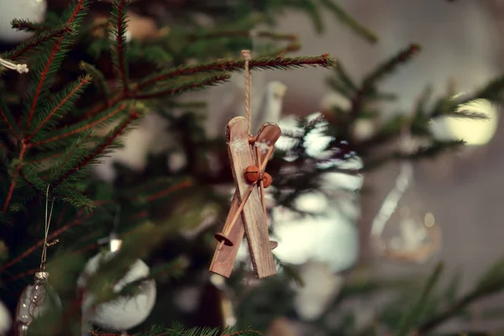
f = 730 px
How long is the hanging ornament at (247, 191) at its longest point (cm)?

13.9cm

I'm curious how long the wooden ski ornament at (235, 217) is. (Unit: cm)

9.7cm

